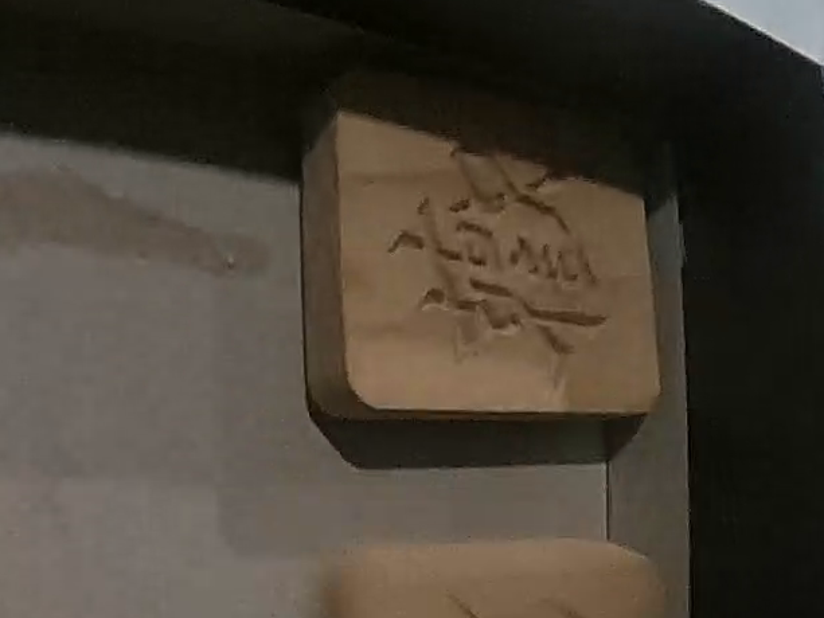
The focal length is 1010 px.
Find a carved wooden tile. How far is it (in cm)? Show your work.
Position in the image: (473, 233)
Edge pixels: (479, 97), (481, 414)
Size in the image = √((481 − 479)² + (414 − 97)²) = 317 px
Real size ≈ 6.2 cm
Depth = focal length × real size ÷ size in the image = 1010 × 6.2 ÷ 317 = 19.8 cm
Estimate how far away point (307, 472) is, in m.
0.183
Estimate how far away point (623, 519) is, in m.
0.220
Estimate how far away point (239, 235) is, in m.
0.180
